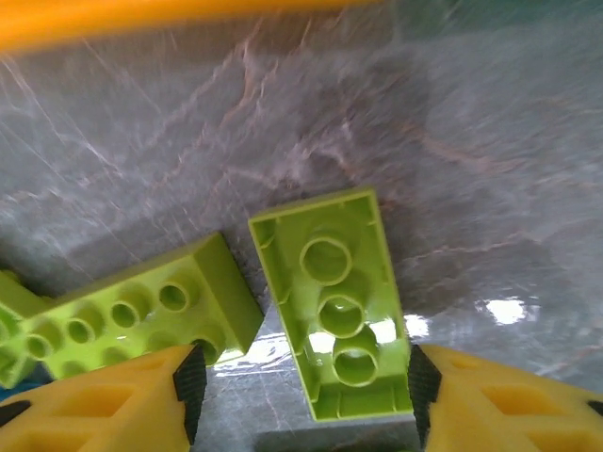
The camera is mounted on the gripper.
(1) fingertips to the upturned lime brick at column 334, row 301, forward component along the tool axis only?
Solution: 1.3 cm.
